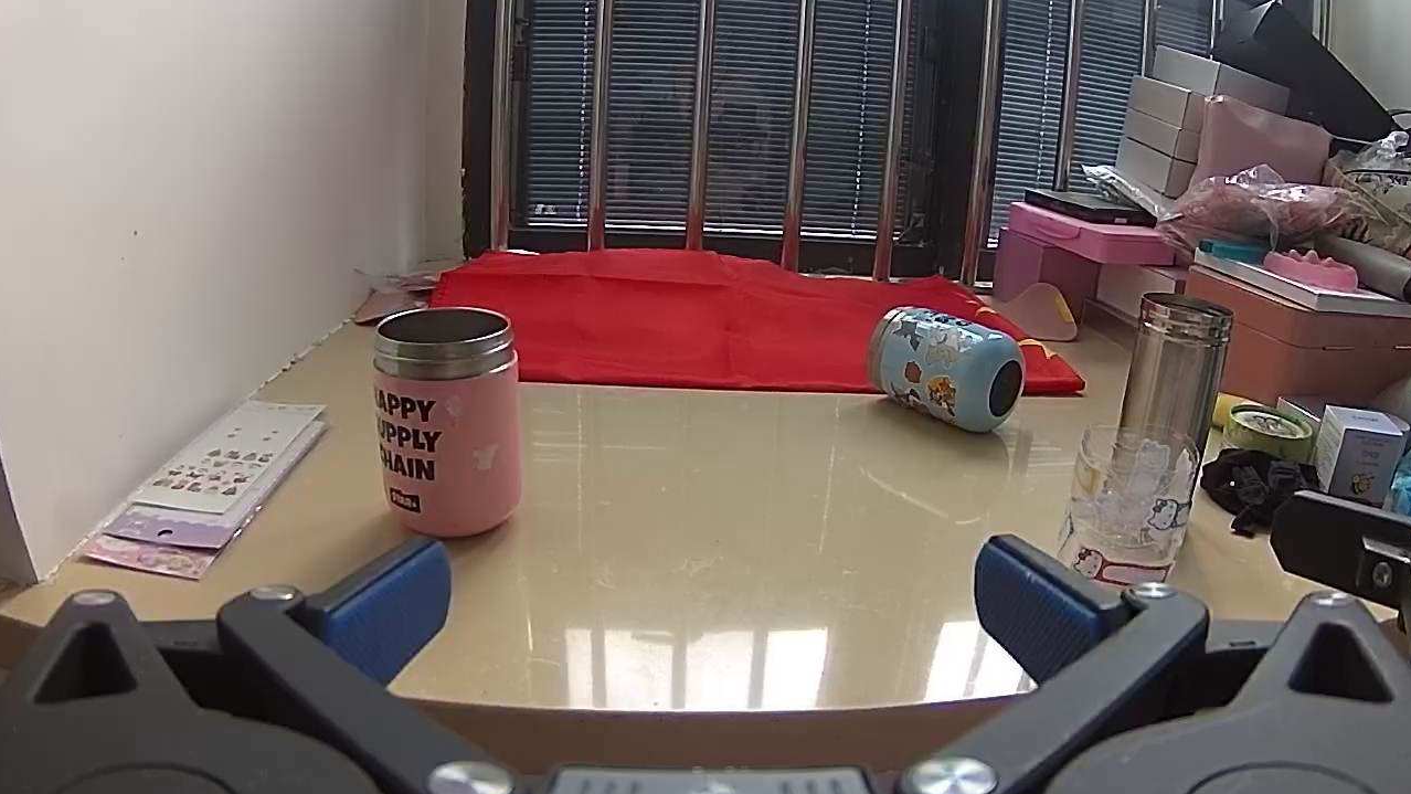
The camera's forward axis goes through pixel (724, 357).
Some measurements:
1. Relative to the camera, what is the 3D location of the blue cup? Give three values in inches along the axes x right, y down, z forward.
(6.7, 0.7, 23.7)
